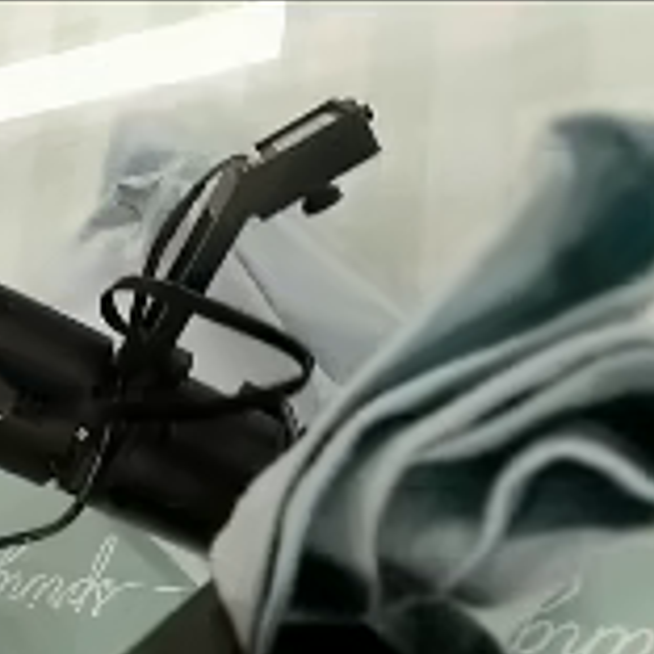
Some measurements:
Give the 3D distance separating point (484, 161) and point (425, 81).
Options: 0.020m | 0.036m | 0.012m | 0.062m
0.062m
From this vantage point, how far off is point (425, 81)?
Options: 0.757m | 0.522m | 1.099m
0.522m
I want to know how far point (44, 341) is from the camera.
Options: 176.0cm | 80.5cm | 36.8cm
36.8cm
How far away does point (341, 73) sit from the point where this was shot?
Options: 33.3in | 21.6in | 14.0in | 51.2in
21.6in
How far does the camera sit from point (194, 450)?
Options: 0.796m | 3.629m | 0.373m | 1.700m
0.373m
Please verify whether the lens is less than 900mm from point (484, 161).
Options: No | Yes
Yes
